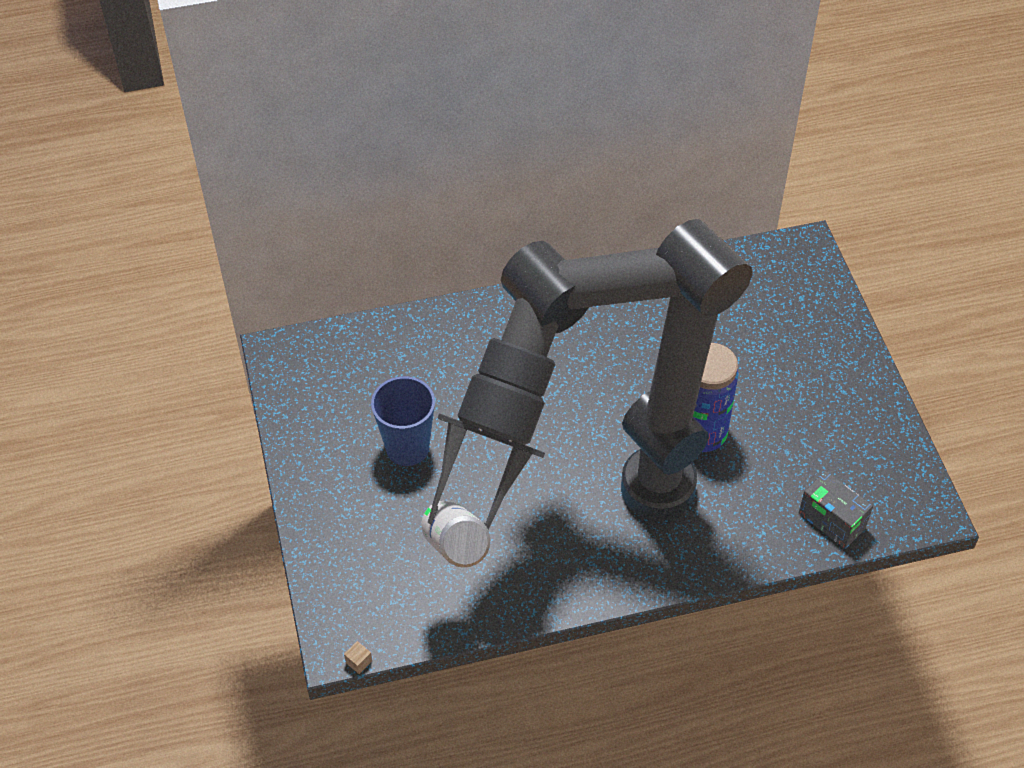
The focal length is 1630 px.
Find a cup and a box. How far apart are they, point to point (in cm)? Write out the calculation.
Cup: at (404, 410), depth ≈ 198.0 cm
Box: at (835, 509), depth ≈ 188.2 cm
Difference in the image plane ≈ 51.8 cm
Depth difference = 198.0 − 188.2 = 9.8 cm
Total distance = √(difference in the image plane² + depth difference²) = √(51.8² + 9.8²) = 52.7 cm
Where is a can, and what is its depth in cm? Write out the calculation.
Position in the image: (457, 534)
Edge pixels: (438, 551), (473, 515)
Span in pixels = √((473 − 438)² + (551 − 515)²) = 50 px
Actual span ≈ 5.0 cm
Distance = focal length × actual span / span in pixels = 1630 × 5.0 / 50 = 163.0 cm
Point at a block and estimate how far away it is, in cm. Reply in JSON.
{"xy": [358, 657], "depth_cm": 180.6}
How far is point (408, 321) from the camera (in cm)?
211.2
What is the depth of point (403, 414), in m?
1.985
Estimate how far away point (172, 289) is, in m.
3.027
